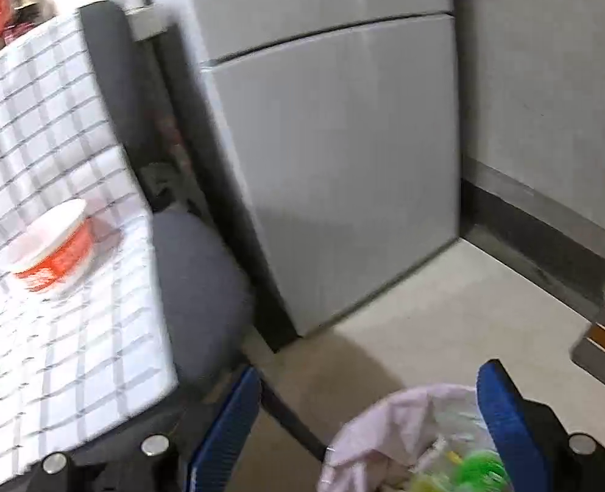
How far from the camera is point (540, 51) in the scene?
1.784ft

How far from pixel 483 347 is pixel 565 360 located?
0.591ft

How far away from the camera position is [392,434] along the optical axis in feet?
1.210

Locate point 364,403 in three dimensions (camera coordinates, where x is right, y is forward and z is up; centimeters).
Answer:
(11.3, 66.7, -30.1)

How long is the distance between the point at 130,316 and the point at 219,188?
41.3 cm

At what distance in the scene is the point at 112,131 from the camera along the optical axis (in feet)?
1.493

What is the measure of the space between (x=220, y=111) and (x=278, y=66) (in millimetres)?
104

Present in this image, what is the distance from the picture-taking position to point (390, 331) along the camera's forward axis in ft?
2.541

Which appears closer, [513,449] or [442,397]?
[513,449]

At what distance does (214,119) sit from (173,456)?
0.536m

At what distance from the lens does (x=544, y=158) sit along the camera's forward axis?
0.659 metres

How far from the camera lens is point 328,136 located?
60.6 centimetres

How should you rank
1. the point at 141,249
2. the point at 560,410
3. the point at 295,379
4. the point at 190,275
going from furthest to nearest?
the point at 295,379 > the point at 560,410 > the point at 141,249 > the point at 190,275

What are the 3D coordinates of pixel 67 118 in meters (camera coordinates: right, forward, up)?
(-0.329, 0.423, 0.177)

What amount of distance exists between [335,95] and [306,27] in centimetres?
12.5

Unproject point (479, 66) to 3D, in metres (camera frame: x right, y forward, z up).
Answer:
(0.367, 0.693, 0.404)

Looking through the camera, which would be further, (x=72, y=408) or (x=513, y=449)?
(x=72, y=408)

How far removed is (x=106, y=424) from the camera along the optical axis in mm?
225

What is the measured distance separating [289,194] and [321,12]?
11.83 inches

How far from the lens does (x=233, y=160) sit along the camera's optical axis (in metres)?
0.555

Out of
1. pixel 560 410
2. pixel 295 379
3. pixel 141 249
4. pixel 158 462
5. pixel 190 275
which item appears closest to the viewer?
pixel 158 462

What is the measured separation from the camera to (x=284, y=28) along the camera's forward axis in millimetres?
481

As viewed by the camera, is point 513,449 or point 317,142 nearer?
point 513,449
